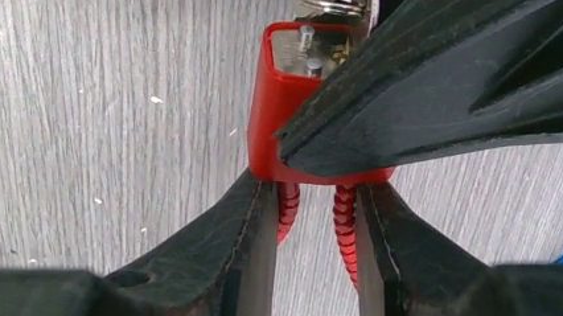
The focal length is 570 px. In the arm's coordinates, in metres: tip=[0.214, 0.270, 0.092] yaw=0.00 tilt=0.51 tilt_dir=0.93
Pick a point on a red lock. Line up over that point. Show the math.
Red lock: pixel (284, 87)
Spot straight below the gripper: (316, 170)
Gap right in the image: about -0.012 m
Gap up in the image: about 0.034 m
Image right, in the arm's axes = (cos(yaw), sin(yaw)) = (cos(0.00), sin(0.00)) = (1.000, 0.000)
Image up, in the arm's axes = (-sin(yaw), cos(yaw)) = (0.000, 1.000)
Move = gap right * image right + gap up * image up = -0.012 * (1.000, 0.000) + 0.034 * (0.000, 1.000) = (-0.012, 0.034) m
Target = tip + move = (0.214, 0.270) + (-0.012, 0.034) = (0.202, 0.304) m
Distance to move = sqrt((-0.012)^2 + 0.034^2) = 0.036 m
Lined up to begin with (within 0.02 m)? 0.036 >= 0.02, so no
